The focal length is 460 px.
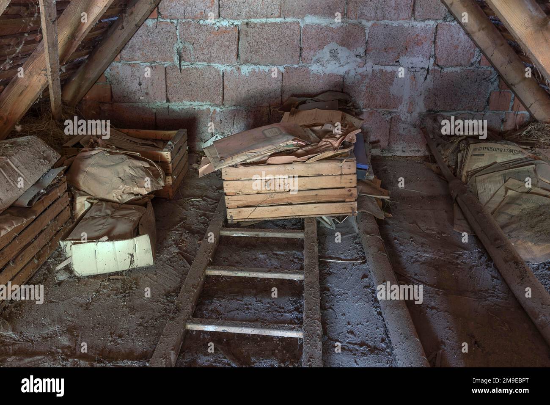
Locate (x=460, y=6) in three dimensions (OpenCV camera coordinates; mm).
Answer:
(1522, -1604, 3752)

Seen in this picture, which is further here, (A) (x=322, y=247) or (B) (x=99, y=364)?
(A) (x=322, y=247)

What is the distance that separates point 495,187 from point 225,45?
2581 mm

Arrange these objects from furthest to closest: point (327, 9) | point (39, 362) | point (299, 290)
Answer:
point (327, 9)
point (299, 290)
point (39, 362)

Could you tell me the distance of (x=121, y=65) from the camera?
4.28 m

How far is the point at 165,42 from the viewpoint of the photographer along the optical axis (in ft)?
13.6

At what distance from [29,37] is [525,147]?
3.85m

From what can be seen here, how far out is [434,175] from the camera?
4.14 meters

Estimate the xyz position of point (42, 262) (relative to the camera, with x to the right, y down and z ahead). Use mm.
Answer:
(-1437, 368, 2820)

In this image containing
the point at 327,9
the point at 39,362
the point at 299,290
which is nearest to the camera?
the point at 39,362

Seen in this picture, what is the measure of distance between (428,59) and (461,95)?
1.56 feet

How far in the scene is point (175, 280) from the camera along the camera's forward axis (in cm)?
274

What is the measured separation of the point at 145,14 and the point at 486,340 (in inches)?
144

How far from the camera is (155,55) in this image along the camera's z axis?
4.22 meters

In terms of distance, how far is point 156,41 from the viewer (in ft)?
13.7

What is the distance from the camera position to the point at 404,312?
7.66ft

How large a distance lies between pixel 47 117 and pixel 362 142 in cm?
257

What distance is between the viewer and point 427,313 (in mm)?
2490

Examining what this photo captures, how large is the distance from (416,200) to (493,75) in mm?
1493

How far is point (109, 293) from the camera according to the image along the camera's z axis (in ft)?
8.61

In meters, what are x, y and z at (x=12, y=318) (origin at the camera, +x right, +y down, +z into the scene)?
(-1.39, 0.61, 2.41)
